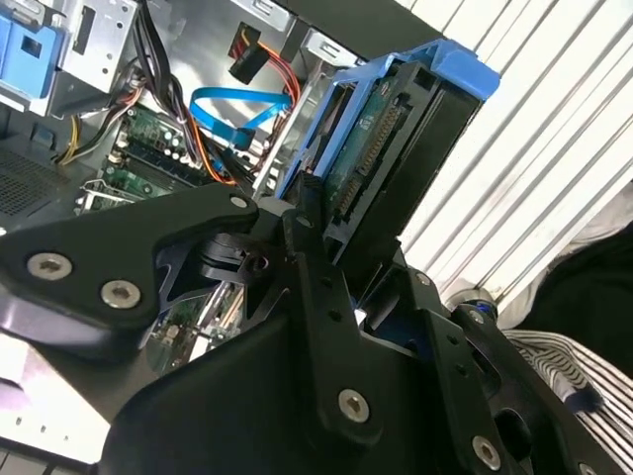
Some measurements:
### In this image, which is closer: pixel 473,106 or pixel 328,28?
pixel 473,106

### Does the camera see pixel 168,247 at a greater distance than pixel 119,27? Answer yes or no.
no

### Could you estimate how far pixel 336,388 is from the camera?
approximately 6.5 cm

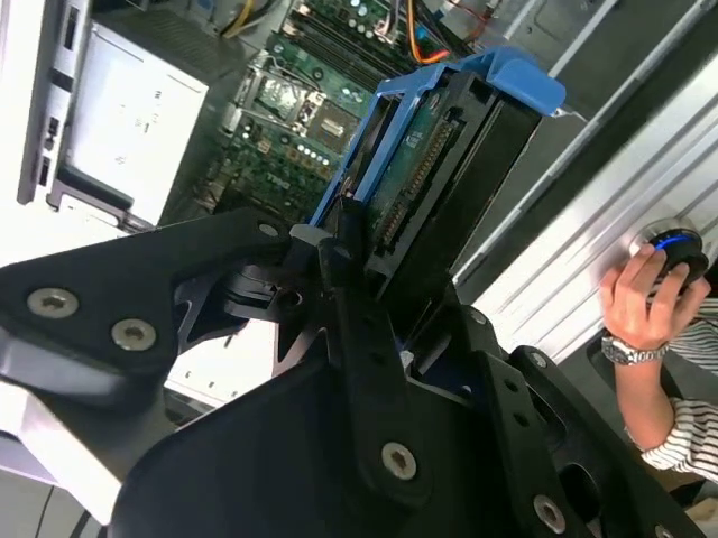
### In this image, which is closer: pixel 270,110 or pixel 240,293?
pixel 240,293

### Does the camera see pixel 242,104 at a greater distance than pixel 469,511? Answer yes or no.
yes

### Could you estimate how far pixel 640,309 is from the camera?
approximately 50.3 cm

